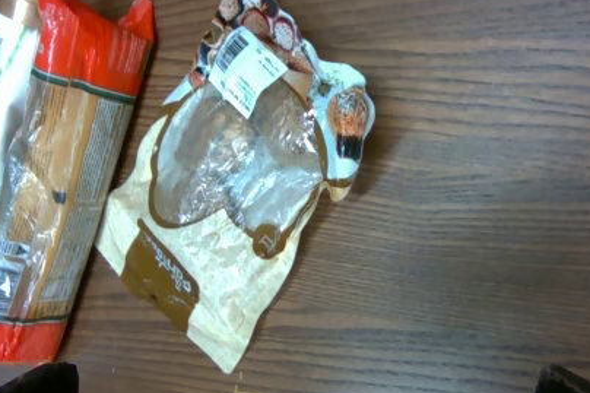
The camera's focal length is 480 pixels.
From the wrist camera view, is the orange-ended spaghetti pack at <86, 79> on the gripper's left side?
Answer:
yes
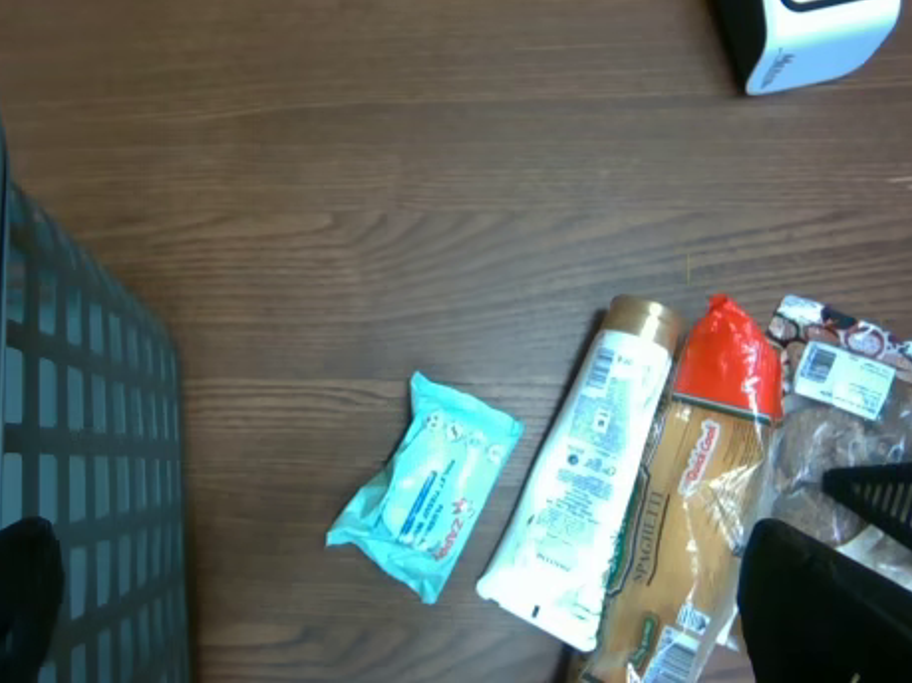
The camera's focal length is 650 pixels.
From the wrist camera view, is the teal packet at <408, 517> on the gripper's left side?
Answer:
no
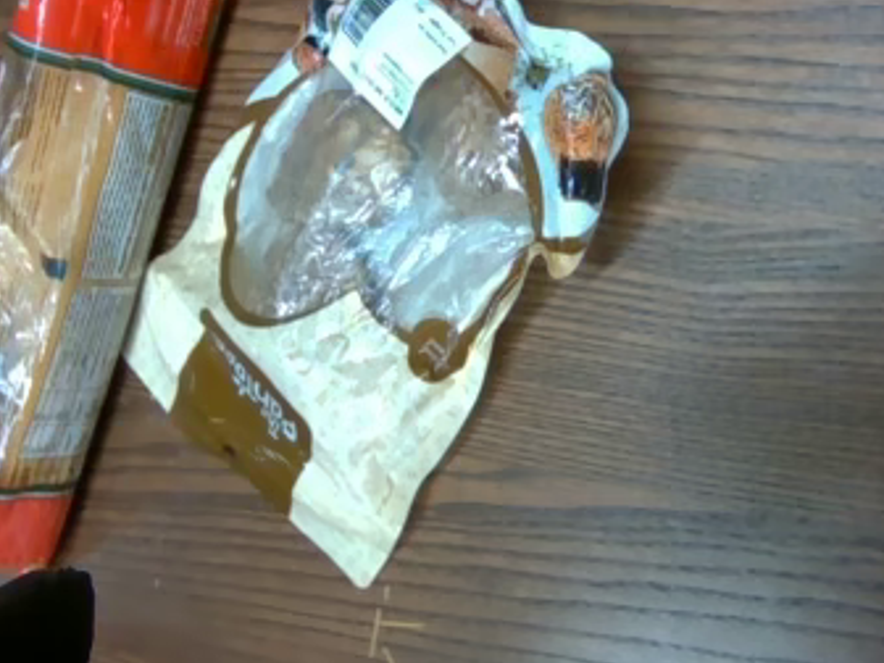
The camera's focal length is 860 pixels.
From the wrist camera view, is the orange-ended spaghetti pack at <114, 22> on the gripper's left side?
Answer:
yes
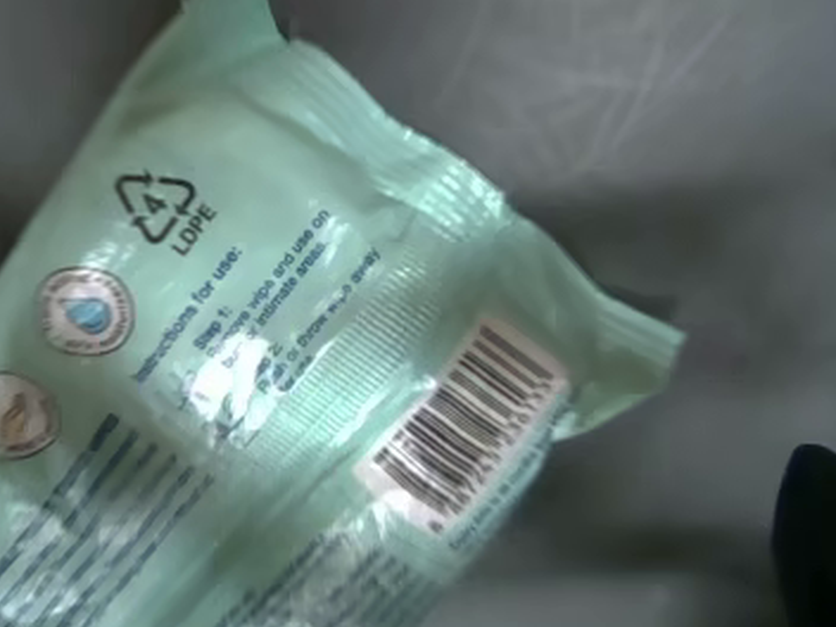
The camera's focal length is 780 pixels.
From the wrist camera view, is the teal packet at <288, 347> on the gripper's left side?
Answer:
yes
